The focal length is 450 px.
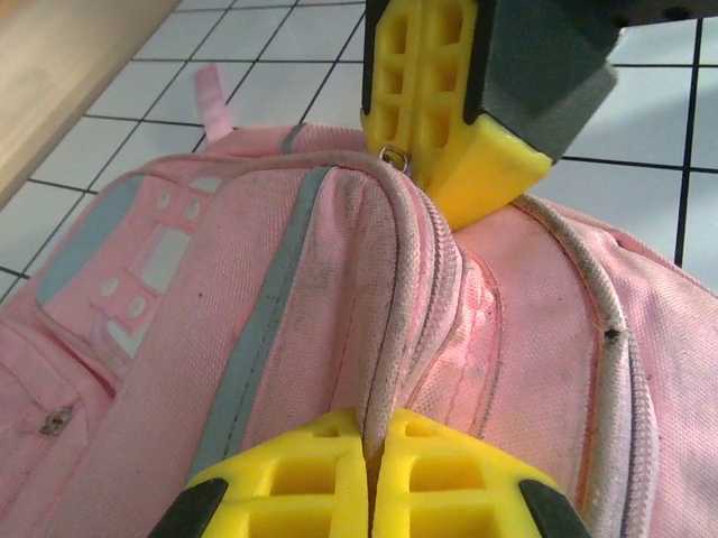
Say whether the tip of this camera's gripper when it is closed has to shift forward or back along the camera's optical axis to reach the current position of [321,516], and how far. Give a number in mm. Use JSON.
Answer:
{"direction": "back", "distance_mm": 36}

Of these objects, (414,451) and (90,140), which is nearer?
(414,451)

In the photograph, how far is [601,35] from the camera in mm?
114

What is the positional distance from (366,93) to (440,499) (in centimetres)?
11.6

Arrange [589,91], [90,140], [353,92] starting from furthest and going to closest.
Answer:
[90,140], [353,92], [589,91]

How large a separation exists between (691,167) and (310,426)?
31.4 centimetres

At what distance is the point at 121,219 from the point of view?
284 mm

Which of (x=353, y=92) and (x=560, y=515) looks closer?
(x=560, y=515)

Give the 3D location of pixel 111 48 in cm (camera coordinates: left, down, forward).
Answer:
(31.7, -28.8, 56.7)

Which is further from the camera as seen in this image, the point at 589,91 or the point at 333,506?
the point at 589,91

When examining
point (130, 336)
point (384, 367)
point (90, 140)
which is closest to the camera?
point (384, 367)

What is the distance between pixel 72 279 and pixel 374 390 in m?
0.260

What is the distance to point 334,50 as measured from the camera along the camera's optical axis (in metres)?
0.452

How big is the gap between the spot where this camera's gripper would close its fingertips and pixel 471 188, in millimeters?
69

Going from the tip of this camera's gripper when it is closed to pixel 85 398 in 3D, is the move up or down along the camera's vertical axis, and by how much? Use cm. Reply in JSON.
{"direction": "down", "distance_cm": 2.8}

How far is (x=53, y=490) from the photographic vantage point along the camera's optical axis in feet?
0.618

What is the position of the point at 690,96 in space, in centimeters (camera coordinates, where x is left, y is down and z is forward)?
(-23.4, -12.3, 30.8)

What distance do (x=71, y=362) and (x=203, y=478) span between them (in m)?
0.216

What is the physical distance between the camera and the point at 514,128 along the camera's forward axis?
10.8 cm

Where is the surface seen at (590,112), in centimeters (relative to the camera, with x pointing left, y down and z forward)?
(-6.4, -4.3, 12.0)

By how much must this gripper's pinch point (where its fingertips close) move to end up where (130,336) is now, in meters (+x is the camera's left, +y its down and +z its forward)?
(0.115, -0.001, 0.129)

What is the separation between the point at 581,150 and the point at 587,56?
223mm

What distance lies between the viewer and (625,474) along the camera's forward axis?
87mm

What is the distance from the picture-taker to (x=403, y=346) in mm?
83

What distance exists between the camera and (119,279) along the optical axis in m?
0.251

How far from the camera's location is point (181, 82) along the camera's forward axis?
0.500 m

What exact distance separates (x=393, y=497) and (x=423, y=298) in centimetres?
3.9
